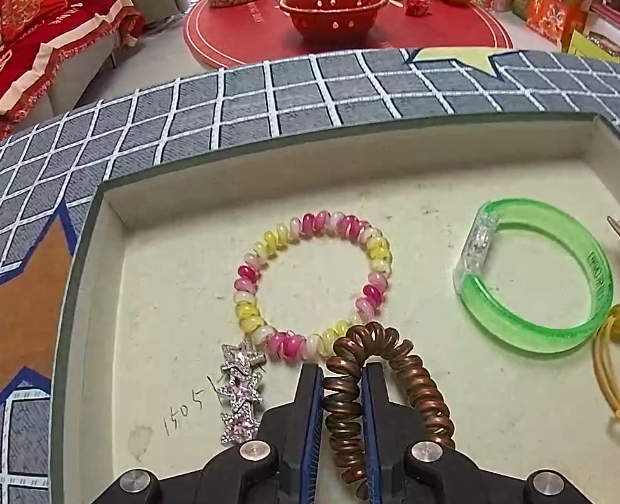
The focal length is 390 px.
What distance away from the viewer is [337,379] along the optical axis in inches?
4.67

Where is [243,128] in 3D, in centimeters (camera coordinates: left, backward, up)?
(4.4, -24.7, 8.1)

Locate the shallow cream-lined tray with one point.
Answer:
(339, 145)

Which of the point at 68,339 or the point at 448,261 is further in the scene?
the point at 448,261

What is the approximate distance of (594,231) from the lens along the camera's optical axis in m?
0.168

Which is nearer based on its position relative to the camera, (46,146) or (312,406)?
(312,406)

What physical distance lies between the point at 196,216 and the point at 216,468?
14.3 centimetres

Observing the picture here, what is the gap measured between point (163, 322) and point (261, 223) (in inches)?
2.58

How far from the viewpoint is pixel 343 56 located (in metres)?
0.306

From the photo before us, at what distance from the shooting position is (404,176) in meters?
0.196

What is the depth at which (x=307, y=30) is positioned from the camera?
0.569 metres

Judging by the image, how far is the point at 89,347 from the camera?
13.9cm

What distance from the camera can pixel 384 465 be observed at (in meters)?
0.073

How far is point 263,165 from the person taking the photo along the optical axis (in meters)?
0.184

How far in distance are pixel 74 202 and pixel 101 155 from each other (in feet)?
0.161

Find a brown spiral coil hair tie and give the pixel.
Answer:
(390, 381)

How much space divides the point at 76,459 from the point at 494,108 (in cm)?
30.7

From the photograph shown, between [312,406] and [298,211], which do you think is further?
[298,211]

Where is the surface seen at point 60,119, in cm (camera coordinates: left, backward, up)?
(24.1, -30.5, 12.9)
